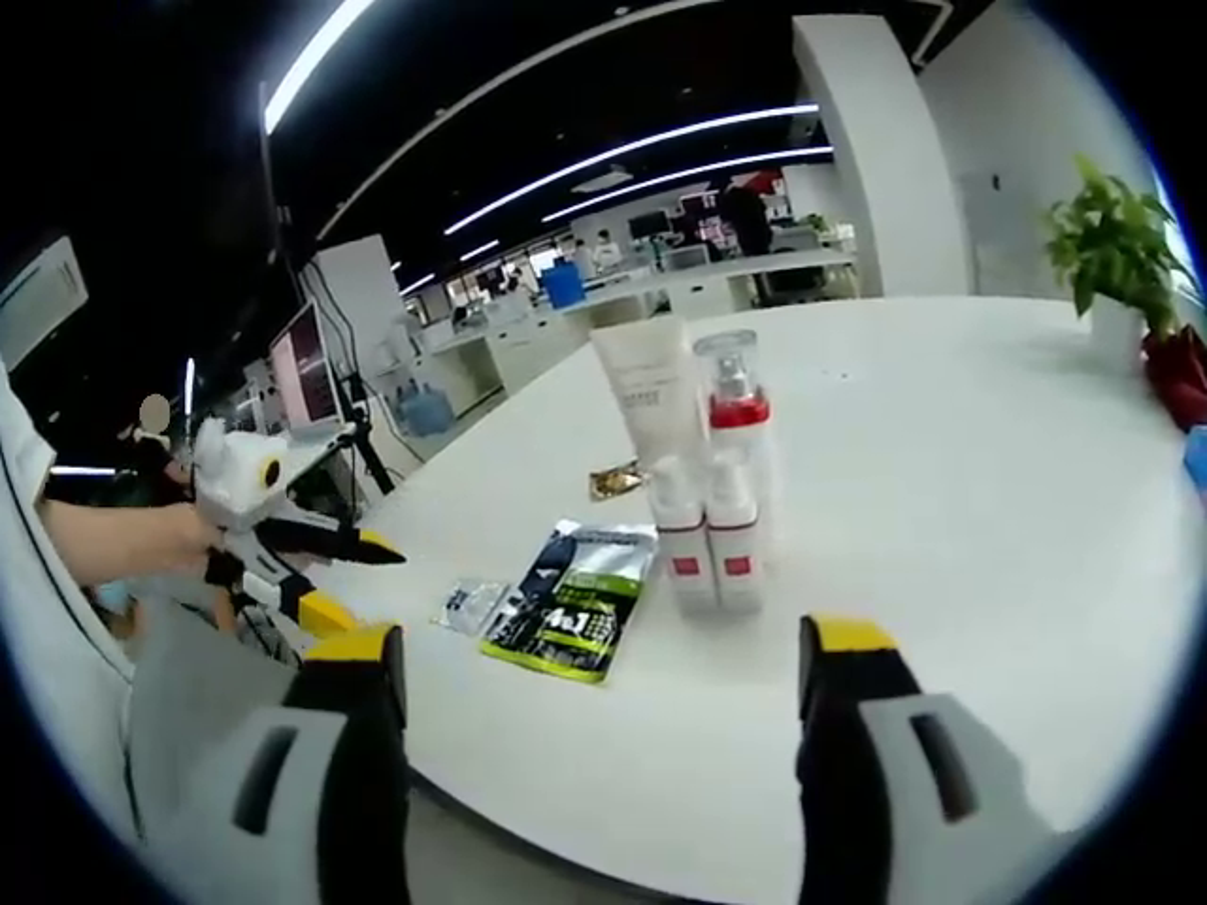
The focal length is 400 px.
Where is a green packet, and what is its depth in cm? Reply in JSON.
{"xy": [559, 626], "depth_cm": 26.9}
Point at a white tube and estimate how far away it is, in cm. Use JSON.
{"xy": [647, 362], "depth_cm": 22.6}
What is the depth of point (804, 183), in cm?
410.2
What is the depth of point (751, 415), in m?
0.214
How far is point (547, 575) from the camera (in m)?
0.321
